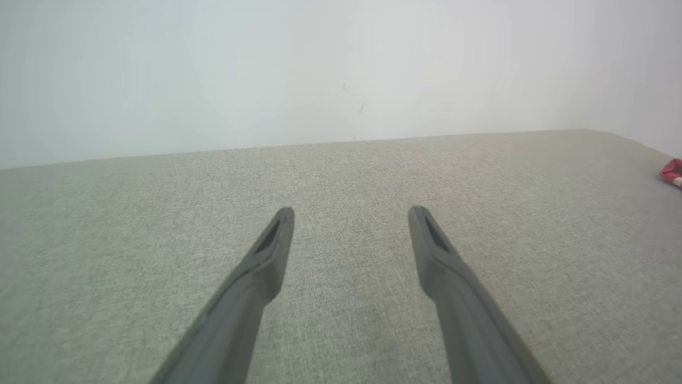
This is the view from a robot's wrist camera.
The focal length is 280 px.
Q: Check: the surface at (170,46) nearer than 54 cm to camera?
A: Yep.
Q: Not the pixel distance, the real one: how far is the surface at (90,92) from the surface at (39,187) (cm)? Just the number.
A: 23.4
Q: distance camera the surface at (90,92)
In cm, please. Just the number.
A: 41.4
